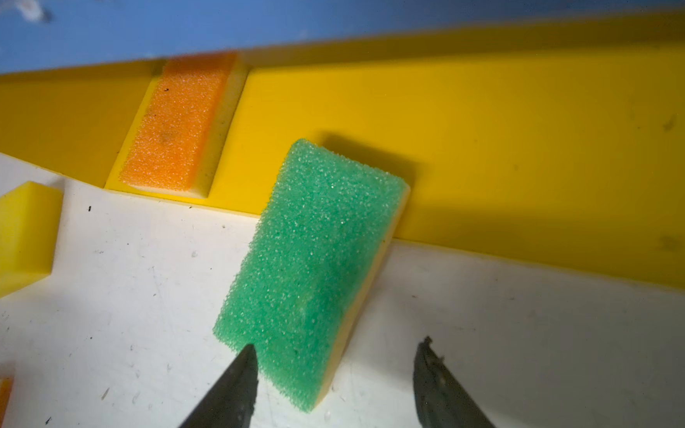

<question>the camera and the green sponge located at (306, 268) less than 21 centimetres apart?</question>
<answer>Yes.</answer>
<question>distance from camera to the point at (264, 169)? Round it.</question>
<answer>About 18 centimetres.</answer>
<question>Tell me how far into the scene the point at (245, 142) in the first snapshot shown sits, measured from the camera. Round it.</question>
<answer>About 19 centimetres.</answer>
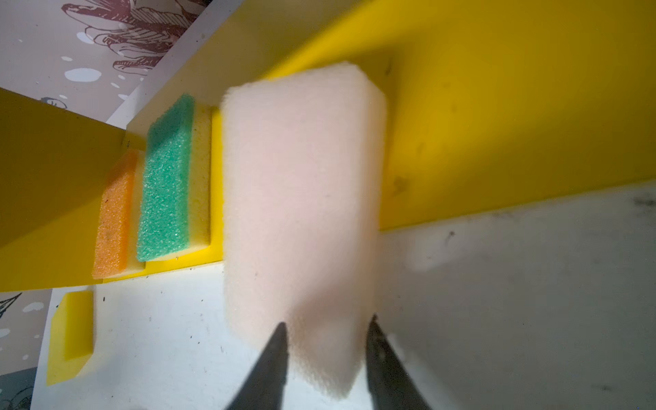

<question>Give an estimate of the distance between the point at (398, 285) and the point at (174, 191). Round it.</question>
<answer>About 16 centimetres.</answer>
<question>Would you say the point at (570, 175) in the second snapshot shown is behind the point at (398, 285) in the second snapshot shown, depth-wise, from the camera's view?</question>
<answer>No.</answer>
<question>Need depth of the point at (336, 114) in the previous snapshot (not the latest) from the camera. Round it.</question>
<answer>About 18 centimetres.</answer>
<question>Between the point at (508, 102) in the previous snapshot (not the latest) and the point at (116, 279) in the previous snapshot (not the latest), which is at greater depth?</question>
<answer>The point at (116, 279) in the previous snapshot (not the latest).</answer>
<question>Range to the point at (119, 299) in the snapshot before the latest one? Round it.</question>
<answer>About 20 centimetres.</answer>
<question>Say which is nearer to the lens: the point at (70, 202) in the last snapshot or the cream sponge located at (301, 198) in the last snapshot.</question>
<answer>The cream sponge located at (301, 198) in the last snapshot.</answer>
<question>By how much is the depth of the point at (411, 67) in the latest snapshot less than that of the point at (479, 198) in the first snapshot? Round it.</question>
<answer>4 centimetres.</answer>
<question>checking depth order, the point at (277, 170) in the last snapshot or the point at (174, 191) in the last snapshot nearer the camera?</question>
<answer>The point at (277, 170) in the last snapshot.</answer>
